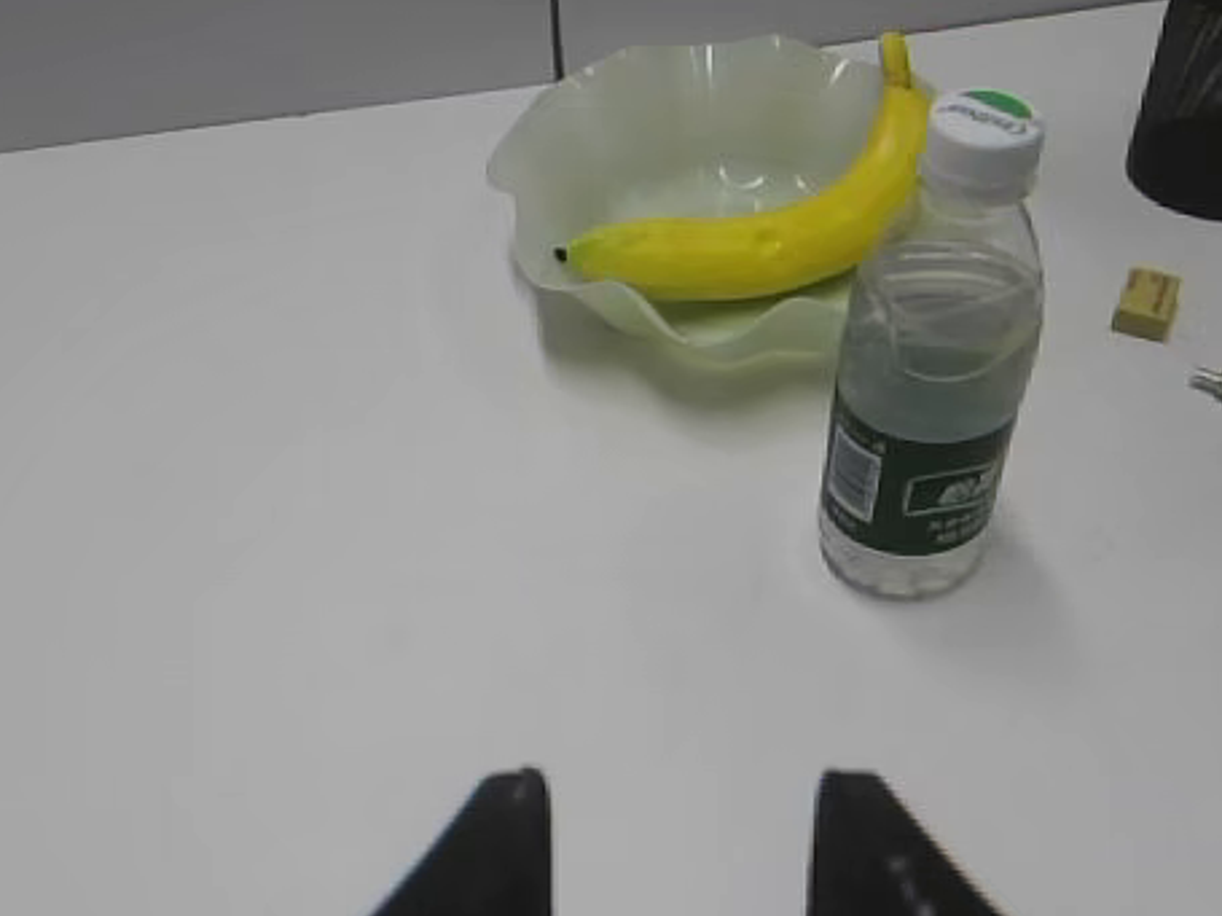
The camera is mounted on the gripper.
Q: To make space for a caption beside the yellow eraser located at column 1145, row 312, away from the bottle located at column 944, row 331, should the image be padded on the left or right edge?
A: right
Q: To correct an aim that landed on the yellow eraser when the bottle located at column 944, row 331 was the target, which way in the image should it move, left or right?
A: left
Q: Does reaching the white cap located at column 984, row 132 with the camera take a longer move than reaching the yellow eraser?
A: no
Q: Sharing only one half of the picture, right or left, which half would mostly show the white cap located at column 984, row 132?
A: right
Q: Leaving out the nearer of the yellow eraser and the white cap located at column 984, row 132 to the camera, is the white cap located at column 984, row 132 the one left?
A: no
Q: Which has less clearance from the photo's bottom edge, the white cap located at column 984, row 132 or the yellow eraser?
A: the yellow eraser
